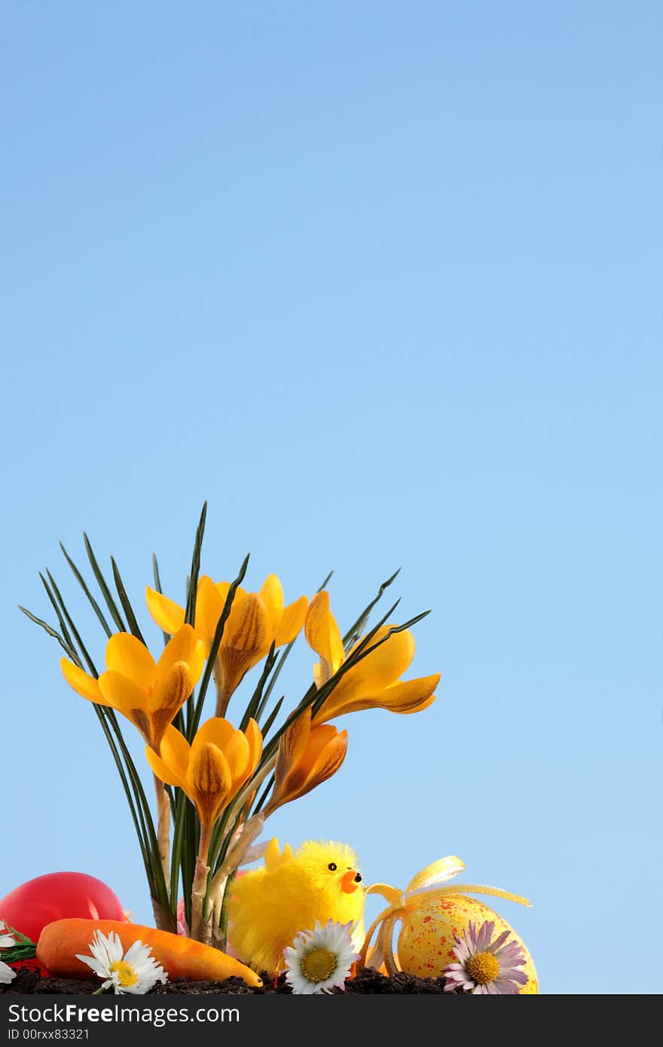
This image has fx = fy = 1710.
Q1. The crocus petal at pixel (381, 700) is how far from the orange carrot at pixel (158, 941) (inches)?
A1. 4.6

Q2. What's the straight distance from the yellow crocus flower at pixel (206, 786) over to the spot at pixel (383, 694) (inches)?
A2. 3.1

Q3. quick q: the yellow crocus flower at pixel (206, 786) under 9.2 inches from the cam?
A3. No.

Q4. What is the Euclidean distance between the narrow green leaf at pixel (216, 646) and the spot at pixel (347, 865) (inches)?
A4. 3.6

